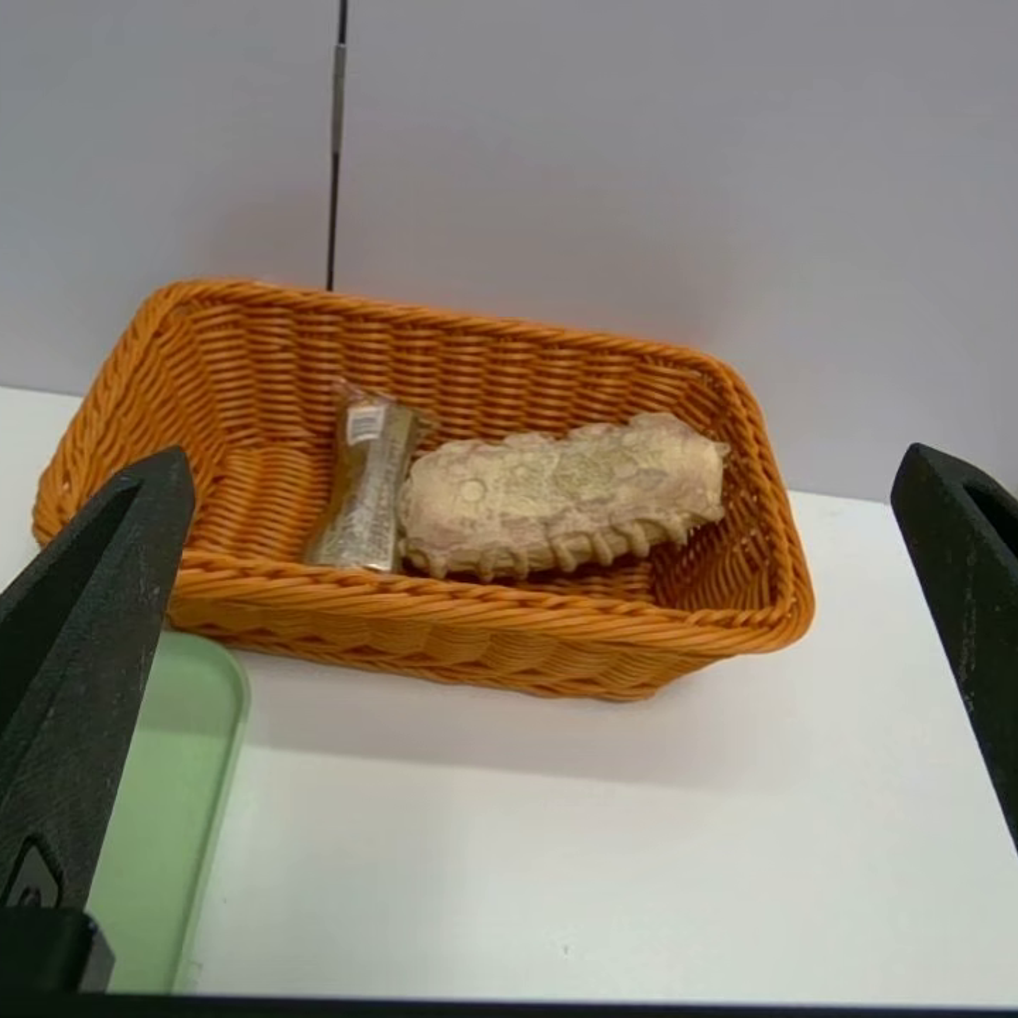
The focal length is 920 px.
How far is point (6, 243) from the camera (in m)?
0.453
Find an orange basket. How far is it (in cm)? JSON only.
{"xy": [738, 622], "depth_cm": 33.5}
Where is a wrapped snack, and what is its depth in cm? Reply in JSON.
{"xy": [365, 480], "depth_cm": 41.4}
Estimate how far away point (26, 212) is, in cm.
44.0
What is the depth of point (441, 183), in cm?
42.1
